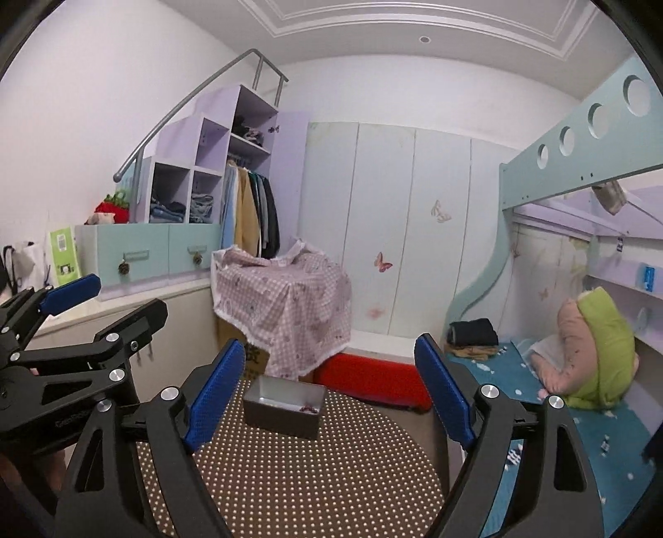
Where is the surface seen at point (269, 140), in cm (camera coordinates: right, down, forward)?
(-43.0, -100.9, 170.5)

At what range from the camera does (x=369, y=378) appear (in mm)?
1461

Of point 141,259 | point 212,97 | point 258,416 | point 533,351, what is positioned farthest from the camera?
point 212,97

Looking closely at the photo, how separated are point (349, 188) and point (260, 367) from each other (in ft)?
4.182

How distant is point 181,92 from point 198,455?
182.8 cm

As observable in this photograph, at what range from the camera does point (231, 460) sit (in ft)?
1.060

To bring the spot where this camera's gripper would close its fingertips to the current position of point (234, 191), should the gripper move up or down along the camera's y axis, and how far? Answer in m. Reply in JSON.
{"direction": "up", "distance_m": 0.512}

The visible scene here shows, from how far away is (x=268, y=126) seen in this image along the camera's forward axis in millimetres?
1686

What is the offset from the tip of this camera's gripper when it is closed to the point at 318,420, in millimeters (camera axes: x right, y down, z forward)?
(-15, 219, 268)

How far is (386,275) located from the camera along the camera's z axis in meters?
1.712

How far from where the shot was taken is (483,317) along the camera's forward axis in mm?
1522

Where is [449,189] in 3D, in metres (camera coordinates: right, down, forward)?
(0.818, -0.571, 1.496)

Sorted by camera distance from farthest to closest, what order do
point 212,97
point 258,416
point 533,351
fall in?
point 212,97 → point 533,351 → point 258,416

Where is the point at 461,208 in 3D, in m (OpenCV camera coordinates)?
(0.892, -0.440, 1.491)

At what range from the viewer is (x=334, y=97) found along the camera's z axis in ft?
5.312

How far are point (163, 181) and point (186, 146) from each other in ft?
0.746

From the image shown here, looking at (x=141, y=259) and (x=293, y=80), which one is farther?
(x=293, y=80)

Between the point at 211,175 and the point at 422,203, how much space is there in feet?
4.331

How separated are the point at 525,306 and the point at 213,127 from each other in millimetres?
2330

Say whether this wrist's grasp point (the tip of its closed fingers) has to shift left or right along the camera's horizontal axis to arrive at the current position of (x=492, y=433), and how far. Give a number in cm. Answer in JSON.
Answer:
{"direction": "right", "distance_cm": 4.9}

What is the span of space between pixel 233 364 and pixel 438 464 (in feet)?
4.610

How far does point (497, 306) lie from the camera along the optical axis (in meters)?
1.483

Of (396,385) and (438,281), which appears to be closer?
(396,385)

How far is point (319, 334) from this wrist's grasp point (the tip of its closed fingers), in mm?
1282

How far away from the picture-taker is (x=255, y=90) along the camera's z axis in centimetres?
133.2

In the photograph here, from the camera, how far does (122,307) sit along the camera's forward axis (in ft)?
2.394

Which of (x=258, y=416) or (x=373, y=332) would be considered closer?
(x=258, y=416)
